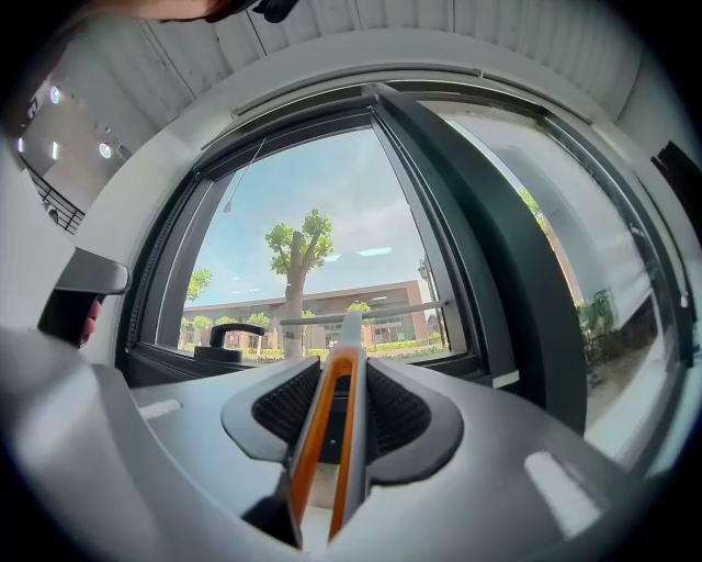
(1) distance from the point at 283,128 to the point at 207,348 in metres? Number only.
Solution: 0.705
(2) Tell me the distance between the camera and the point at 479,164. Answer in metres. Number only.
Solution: 0.176
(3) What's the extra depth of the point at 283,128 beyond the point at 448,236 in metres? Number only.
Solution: 0.267
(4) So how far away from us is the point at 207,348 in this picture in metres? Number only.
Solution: 0.233
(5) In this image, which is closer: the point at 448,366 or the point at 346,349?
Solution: point at 346,349
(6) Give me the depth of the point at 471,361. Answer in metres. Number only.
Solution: 0.138
